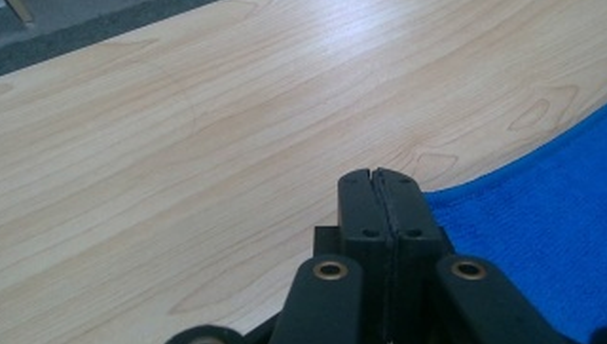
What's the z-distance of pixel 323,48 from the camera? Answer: Around 261 mm
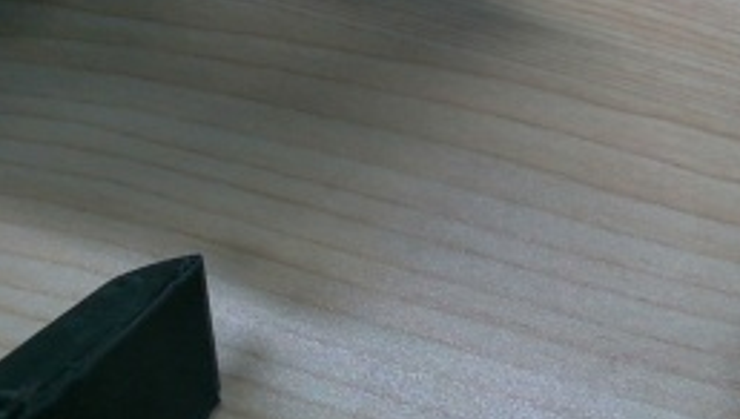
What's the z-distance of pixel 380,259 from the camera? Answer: Around 107 mm
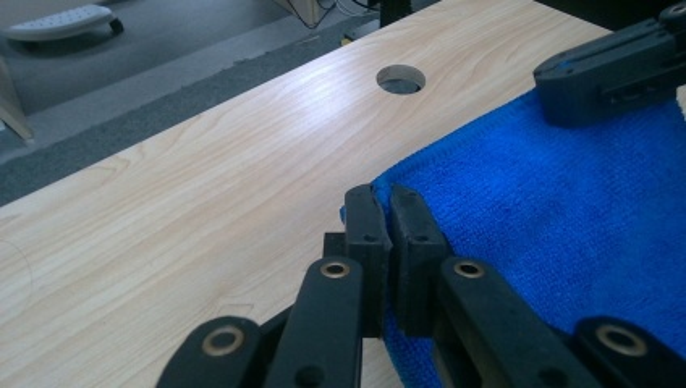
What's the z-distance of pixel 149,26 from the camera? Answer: Around 1532 mm
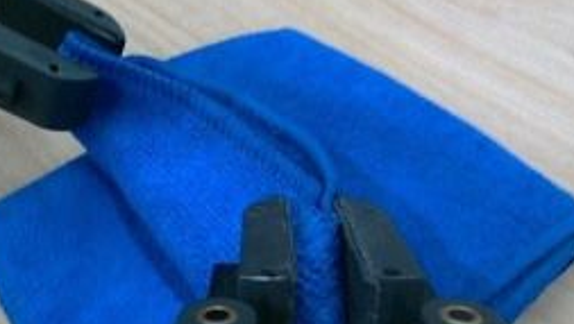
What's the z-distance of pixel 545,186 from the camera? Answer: Around 144 mm
